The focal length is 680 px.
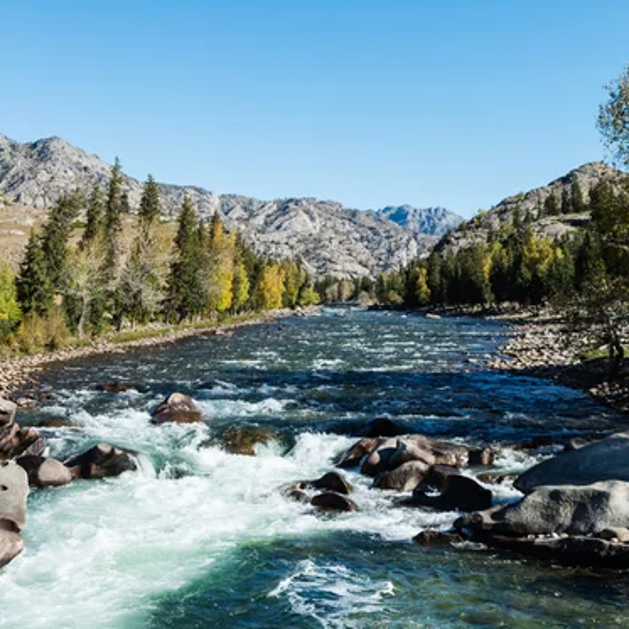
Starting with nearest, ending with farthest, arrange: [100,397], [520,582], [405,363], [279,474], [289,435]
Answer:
[520,582]
[279,474]
[289,435]
[100,397]
[405,363]

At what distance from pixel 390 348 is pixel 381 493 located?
47.8 metres

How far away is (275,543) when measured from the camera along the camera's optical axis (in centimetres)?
1696

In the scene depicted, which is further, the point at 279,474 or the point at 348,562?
the point at 279,474

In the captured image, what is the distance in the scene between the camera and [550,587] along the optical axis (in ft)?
45.1

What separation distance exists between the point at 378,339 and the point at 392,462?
58109 millimetres

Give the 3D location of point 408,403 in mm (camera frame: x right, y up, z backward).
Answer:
(4920, -4561, -35126)

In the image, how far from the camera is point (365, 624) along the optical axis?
1266 centimetres

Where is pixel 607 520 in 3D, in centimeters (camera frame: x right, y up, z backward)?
(693, -483, -1596)

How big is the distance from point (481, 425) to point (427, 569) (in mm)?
15141

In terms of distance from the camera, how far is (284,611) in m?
13.4

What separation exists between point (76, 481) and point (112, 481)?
1.11 meters

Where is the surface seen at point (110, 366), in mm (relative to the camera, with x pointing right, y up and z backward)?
(-14952, -3754, -51674)

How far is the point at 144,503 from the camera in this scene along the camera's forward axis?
20393 millimetres

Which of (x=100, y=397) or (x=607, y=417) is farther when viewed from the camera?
(x=100, y=397)

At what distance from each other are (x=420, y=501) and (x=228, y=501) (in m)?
5.56

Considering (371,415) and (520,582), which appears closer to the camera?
(520,582)

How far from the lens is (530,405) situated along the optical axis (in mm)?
34247

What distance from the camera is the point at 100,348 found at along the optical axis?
63.8 meters

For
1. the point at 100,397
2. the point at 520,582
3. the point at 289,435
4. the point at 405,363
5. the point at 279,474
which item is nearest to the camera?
the point at 520,582

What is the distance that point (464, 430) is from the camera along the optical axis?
2816 centimetres

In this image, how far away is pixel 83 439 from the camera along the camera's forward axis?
27.3m

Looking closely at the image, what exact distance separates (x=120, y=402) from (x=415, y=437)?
17539 millimetres
